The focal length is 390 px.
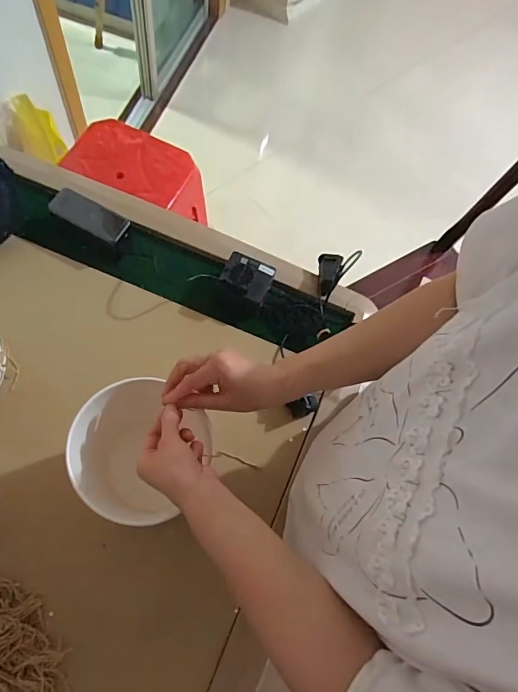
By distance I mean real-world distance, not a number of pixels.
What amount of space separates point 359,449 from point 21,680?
1.541 ft

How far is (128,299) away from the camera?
630 mm

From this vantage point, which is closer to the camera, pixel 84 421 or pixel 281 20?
pixel 84 421

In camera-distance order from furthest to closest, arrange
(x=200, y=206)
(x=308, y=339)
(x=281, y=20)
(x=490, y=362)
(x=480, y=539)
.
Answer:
(x=281, y=20) > (x=200, y=206) > (x=308, y=339) > (x=490, y=362) > (x=480, y=539)

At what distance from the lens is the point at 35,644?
0.386m

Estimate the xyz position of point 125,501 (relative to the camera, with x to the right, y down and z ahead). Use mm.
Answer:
(-145, 170, 384)

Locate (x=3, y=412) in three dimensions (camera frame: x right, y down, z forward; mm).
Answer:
(-387, 100, 537)

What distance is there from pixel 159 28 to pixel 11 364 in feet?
6.383

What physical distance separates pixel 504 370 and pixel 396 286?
0.952m

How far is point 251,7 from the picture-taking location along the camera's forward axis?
7.625 ft

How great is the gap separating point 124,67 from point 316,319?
2022mm

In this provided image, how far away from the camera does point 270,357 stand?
63.8 centimetres

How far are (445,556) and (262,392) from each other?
241mm

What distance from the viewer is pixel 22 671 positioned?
36.6cm

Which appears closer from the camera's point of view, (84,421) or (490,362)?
(490,362)

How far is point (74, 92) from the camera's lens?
1.513 m

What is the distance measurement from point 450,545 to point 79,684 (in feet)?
1.563

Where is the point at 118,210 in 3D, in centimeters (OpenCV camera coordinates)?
(-24.7, -22.3, 70.2)

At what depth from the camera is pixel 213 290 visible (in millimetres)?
632

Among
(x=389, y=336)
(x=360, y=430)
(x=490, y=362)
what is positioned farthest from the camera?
(x=389, y=336)

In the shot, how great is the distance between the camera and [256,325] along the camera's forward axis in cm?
65.0

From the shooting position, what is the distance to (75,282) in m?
0.628
